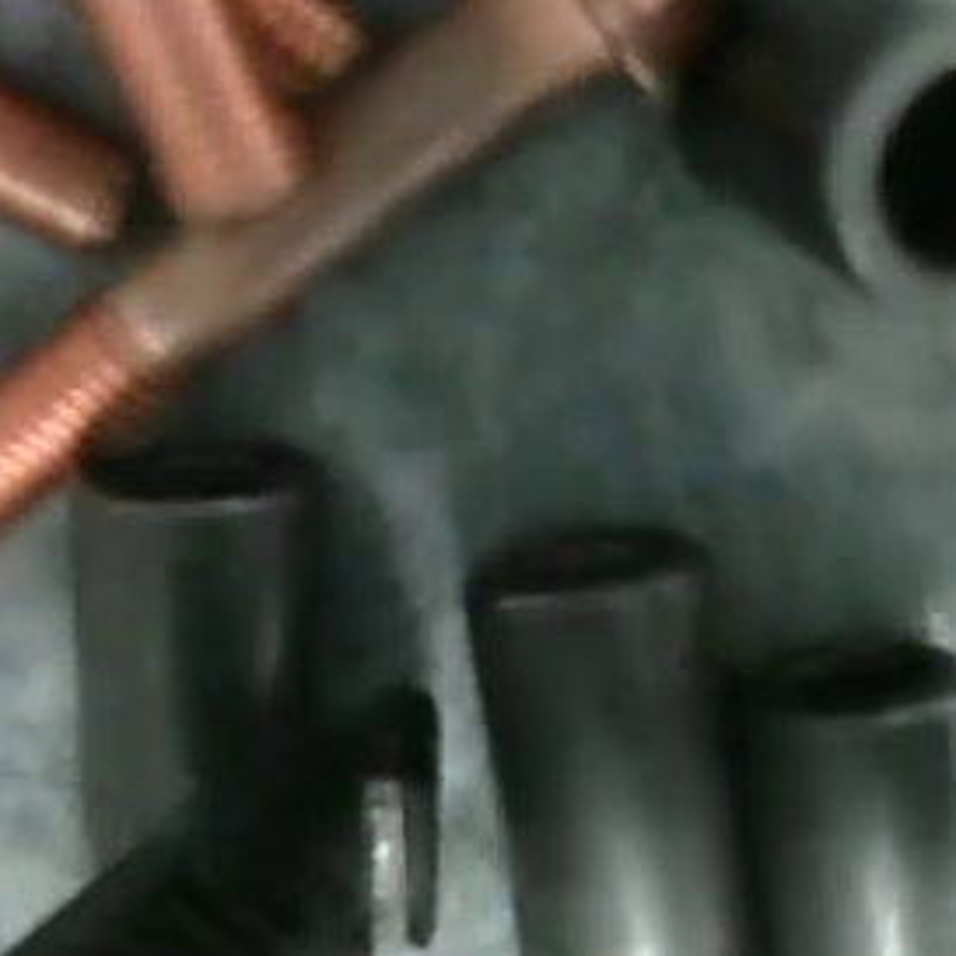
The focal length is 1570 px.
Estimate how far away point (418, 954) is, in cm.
12.6
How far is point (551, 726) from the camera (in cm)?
11.2
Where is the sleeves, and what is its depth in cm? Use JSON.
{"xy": [607, 775], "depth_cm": 11.1}
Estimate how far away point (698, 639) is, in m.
0.113
